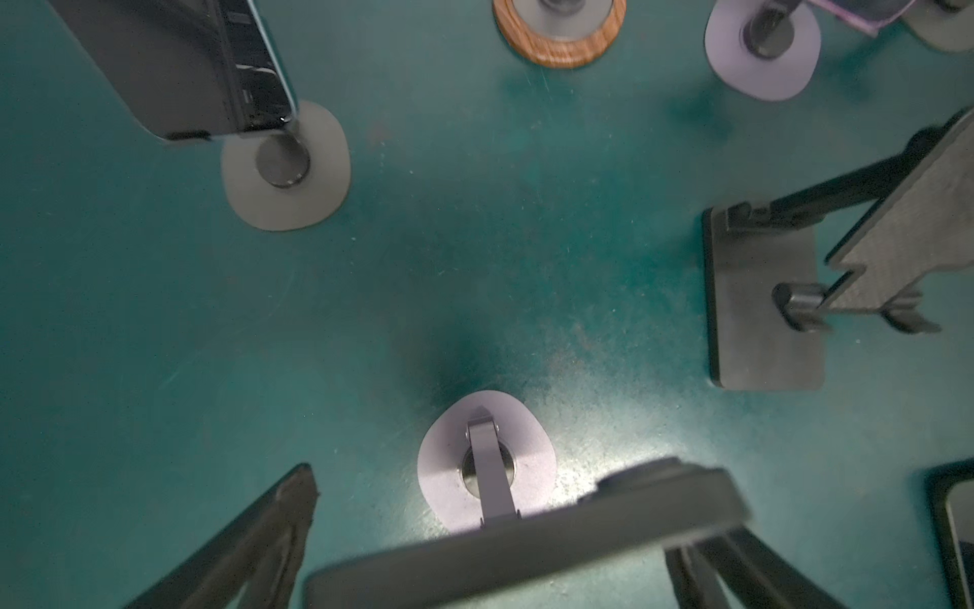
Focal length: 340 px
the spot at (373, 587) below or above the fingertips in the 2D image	below
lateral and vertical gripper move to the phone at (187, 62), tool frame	left by 12 cm, up by 11 cm
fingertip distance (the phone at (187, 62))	20 cm
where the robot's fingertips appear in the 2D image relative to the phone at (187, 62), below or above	below
